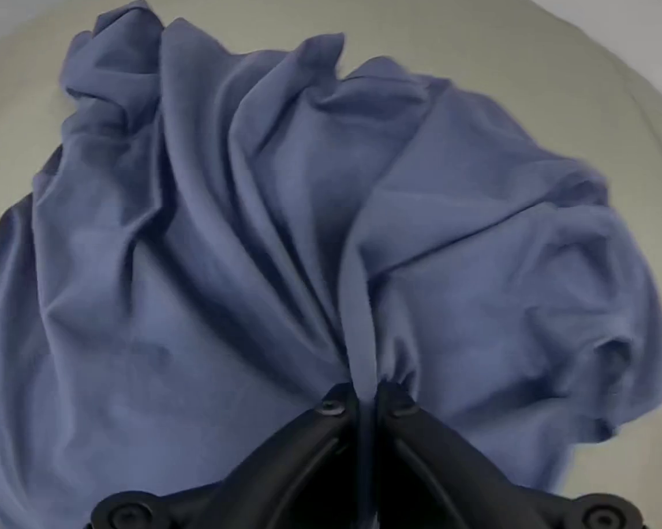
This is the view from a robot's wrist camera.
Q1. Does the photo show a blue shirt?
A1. Yes.

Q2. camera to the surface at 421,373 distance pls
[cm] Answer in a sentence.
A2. Its depth is about 13.3 centimeters.

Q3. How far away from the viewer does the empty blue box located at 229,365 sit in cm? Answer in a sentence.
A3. I don't see an empty blue box.

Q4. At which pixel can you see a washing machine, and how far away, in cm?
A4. I don't see the washing machine anywhere in the frame.

